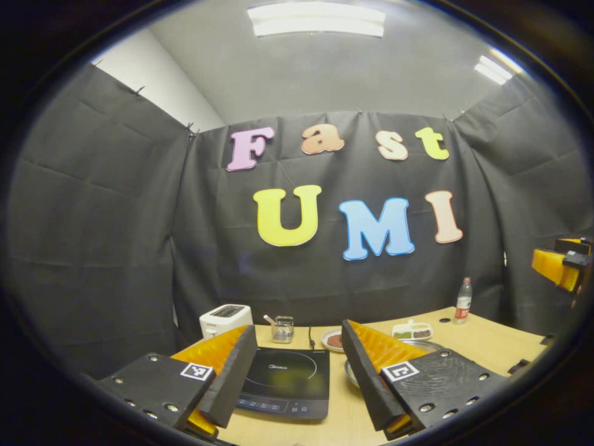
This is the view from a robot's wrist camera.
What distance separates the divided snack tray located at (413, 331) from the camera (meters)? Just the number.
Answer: 0.571
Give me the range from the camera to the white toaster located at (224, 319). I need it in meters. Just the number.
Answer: 0.572
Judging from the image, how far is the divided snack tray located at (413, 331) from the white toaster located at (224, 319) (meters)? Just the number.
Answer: 0.722
